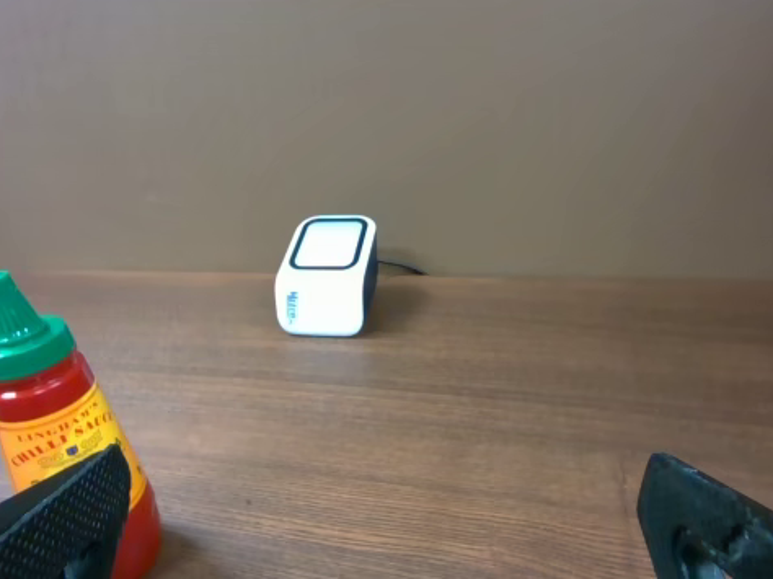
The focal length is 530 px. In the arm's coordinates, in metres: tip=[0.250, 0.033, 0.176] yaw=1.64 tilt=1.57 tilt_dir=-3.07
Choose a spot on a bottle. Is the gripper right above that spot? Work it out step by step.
Bottle: at (51, 413)
Spot straight below the gripper: below the image
Offset right in the image ~ -0.157 m
Offset up in the image ~ 0.118 m
Image right, in the arm's axes = (cos(yaw), sin(yaw)) = (cos(1.64), sin(1.64)) = (-0.069, 0.998)
Image up, in the arm's axes = (-sin(yaw), cos(yaw)) = (-0.998, -0.069)
Move = offset right * image right + offset up * image up = -0.157 * (-0.069, 0.998) + 0.118 * (-0.998, -0.069) = (-0.107, -0.165) m
New position = tip + move = (0.250, 0.033) + (-0.107, -0.165) = (0.143, -0.132) m
Distance to move = sqrt((-0.107)**2 + (-0.165)**2) = 0.197 m
Lined up (within 0.02 m)? 0.197 >= 0.02, so no
